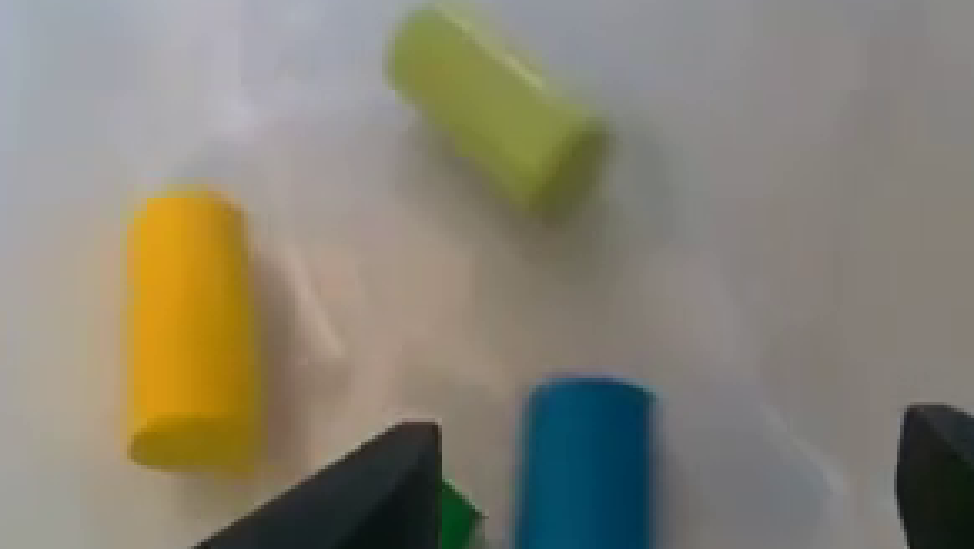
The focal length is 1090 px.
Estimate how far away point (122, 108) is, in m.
0.312
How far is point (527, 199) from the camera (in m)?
0.256
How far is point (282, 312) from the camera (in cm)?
27.3
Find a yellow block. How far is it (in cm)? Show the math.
Pixel: (192, 276)
Edge pixels: (189, 188), (196, 466)
Span in the image = √((196 − 189)² + (466 − 188)²) = 278 px
True span ≈ 6.5 cm
Depth = focal length × true span ÷ span in the image = 1090 × 6.5 ÷ 278 = 25.5 cm
